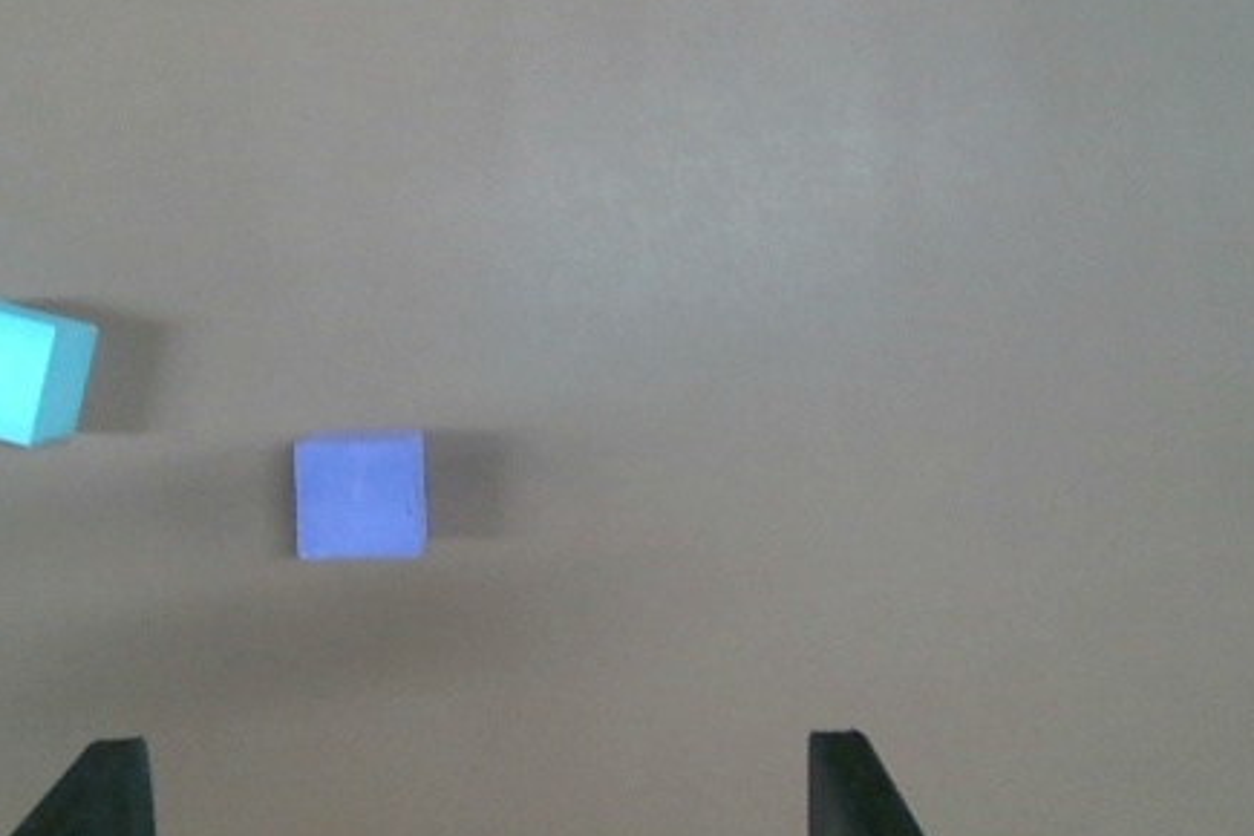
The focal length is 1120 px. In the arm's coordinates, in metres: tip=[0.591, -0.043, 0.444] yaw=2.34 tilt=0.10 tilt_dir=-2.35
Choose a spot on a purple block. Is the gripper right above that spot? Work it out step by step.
Purple block: pixel (361, 503)
Where the gripper would land: (532, 437)
Offset right in the picture: about -0.084 m
Offset up in the picture: about -0.025 m
Picture right, in the arm's axes = (cos(yaw), sin(yaw)) = (cos(2.34), sin(2.34)) = (-0.696, 0.718)
Picture up, in the arm's axes = (-sin(yaw), cos(yaw)) = (-0.718, -0.696)
Move = offset right * picture right + offset up * picture up = -0.084 * (-0.696, 0.718) + (-0.025) * (-0.718, -0.696) = (0.076, -0.043) m
New position = tip + move = (0.591, -0.043) + (0.076, -0.043) = (0.667, -0.086) m
Length of the move = sqrt(0.076^2 + (-0.043)^2) = 0.087 m
Lined up (within 0.02 m)? 0.087 >= 0.02, so no
